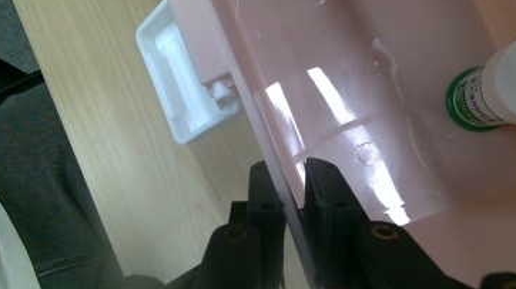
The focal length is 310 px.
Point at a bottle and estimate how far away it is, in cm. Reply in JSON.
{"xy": [508, 91], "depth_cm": 13.8}
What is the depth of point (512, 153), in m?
0.185
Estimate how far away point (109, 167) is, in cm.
22.0
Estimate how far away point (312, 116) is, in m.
0.201
